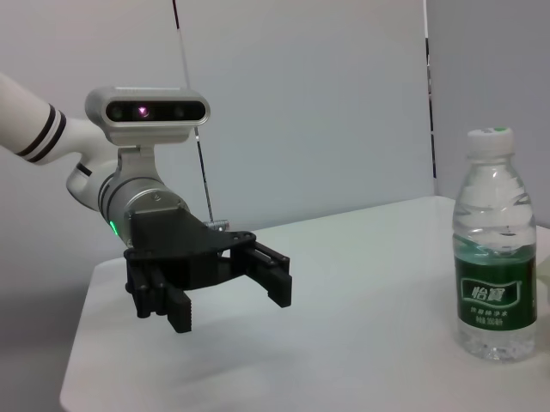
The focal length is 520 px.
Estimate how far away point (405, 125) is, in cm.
90.9
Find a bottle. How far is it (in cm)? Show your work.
Position in the image: (494, 267)
Opposite edges: (492, 128), (497, 360)
Size in pixels = √((497 − 492)² + (360 − 128)²) = 232 px
Real size ≈ 18.3 cm
Depth = focal length × real size ÷ size in pixels = 520 × 18.3 ÷ 232 = 41.0 cm
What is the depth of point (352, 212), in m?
0.91
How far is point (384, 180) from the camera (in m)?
0.92
